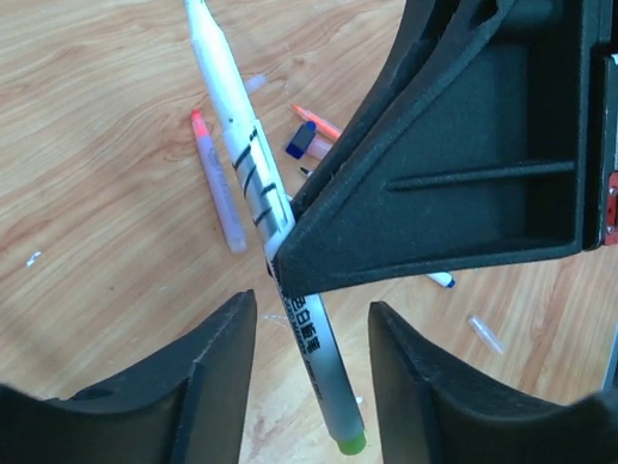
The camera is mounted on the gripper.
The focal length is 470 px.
**Depth of the spot at <566, 28> from the viewer?**
0.113 metres

**Along the viewing direction, how far away is the spot at <488, 262>?**
0.122 metres

**From the camera, how far is the spot at <293, 44>?**
0.403 metres

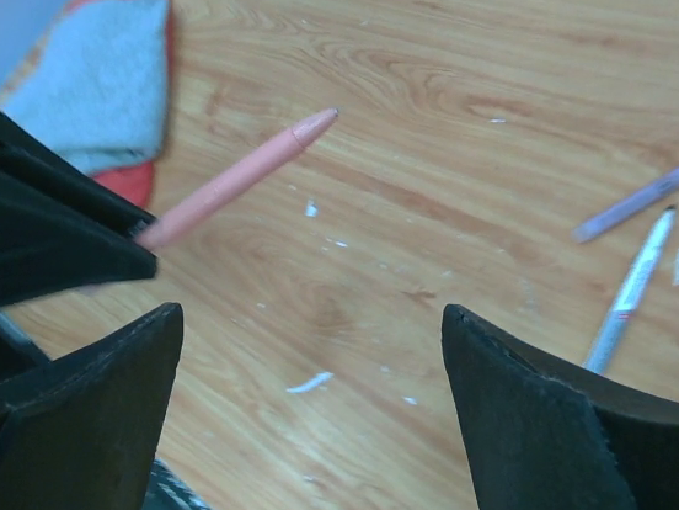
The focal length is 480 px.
**Depth of the spot at <482, 474> from the viewer?**
0.117 metres

**Along the viewing direction, how far away is the spot at <641, 17>?**
0.367 metres

**From the camera, how far is the spot at <501, 505>?**
0.106 metres

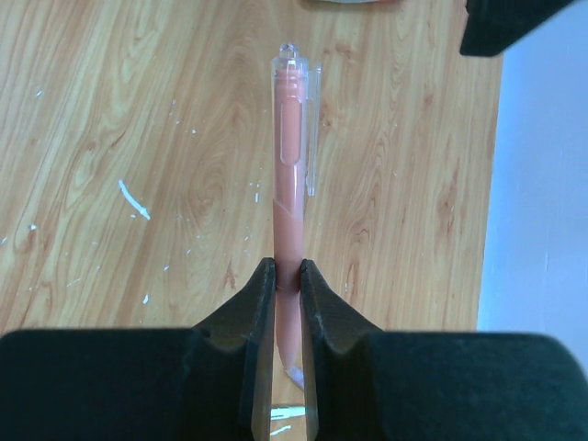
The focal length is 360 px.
**Depth of the spot at <65, 320> from the viewer?**
0.225 metres

**Along the viewing direction, how far away is the spot at <422, 171>?**
0.505 metres

**From the camera, how far is the spot at <578, 322>?**
0.533 metres

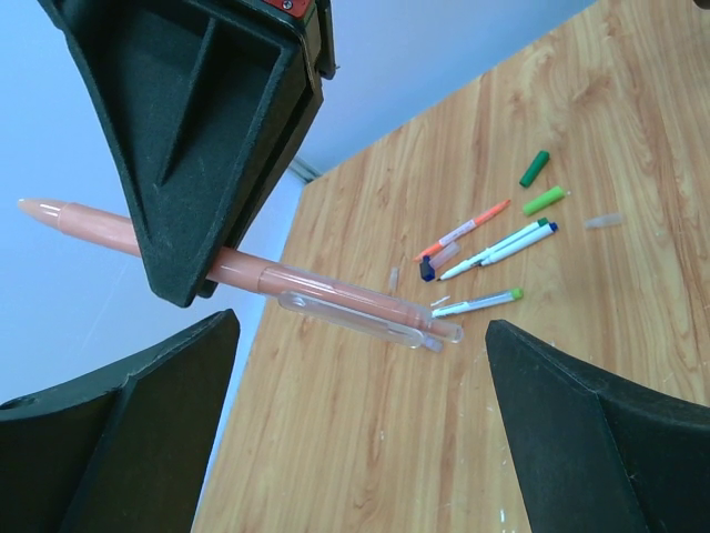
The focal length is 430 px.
**Depth of the spot at <516, 27> from the viewer?**
0.628 metres

**Along the viewing direction, how far away is the spot at <3, 170>?**
0.594 metres

**From the camera, how far is the spot at <316, 493>?**
0.478 metres

